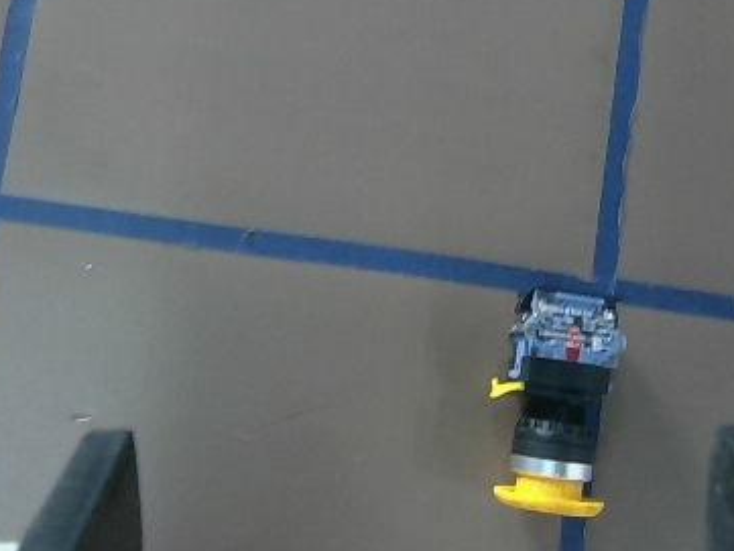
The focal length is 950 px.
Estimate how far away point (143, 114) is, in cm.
36.3
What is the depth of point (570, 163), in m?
0.371
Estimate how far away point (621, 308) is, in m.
0.367
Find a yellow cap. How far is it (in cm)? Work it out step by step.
Pixel: (549, 495)
Opposite edges: (494, 488), (603, 502)
Apparent size = √((603 - 494)² + (502 - 488)²) = 110 px
Real size ≈ 3.8 cm
Depth = focal length · real size / apparent size = 950 · 3.8 / 110 = 32.8 cm
